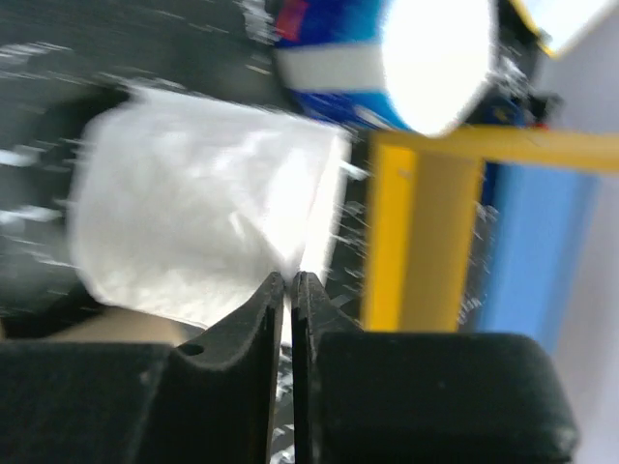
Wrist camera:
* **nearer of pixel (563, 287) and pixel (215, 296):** Pixel (215, 296).
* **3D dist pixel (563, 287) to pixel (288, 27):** 39.2 cm.
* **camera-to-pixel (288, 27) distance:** 27.4 cm.
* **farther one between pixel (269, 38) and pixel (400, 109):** Pixel (269, 38).
